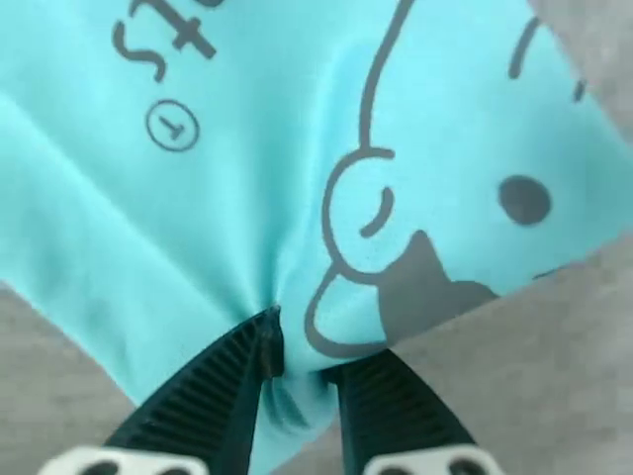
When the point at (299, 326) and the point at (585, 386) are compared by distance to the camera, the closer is the point at (299, 326).
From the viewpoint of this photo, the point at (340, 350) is 113 millimetres away.
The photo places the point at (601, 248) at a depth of 149 millimetres.
